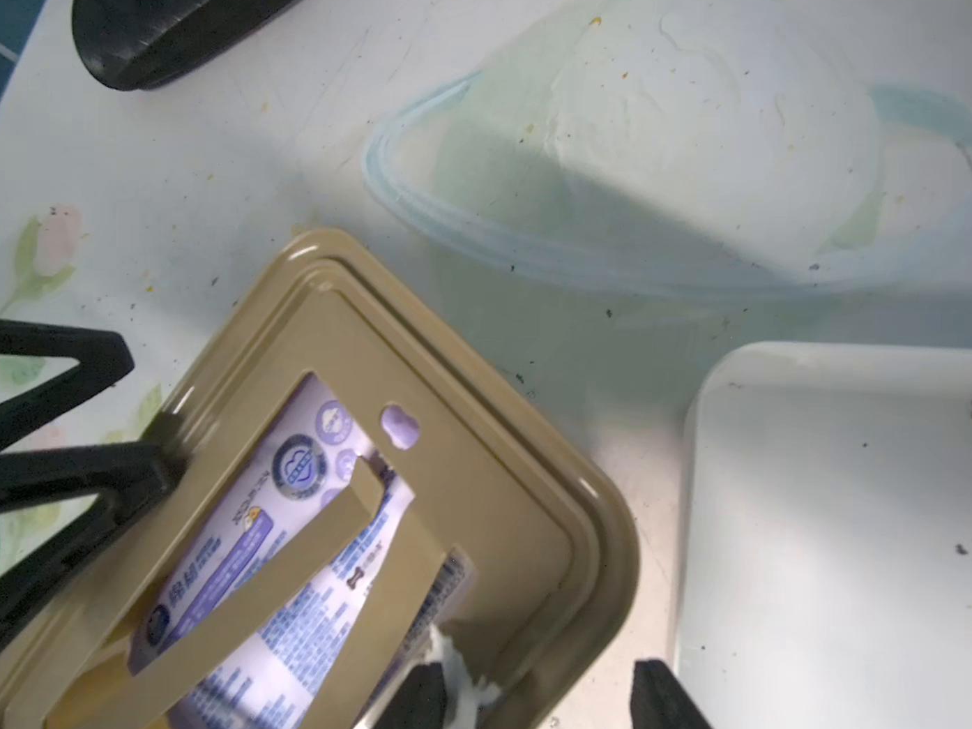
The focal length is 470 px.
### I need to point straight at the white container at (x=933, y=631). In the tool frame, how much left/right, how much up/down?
14.7 centimeters right and 5.4 centimeters down.

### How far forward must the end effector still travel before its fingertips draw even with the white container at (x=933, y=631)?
5.8 centimeters.

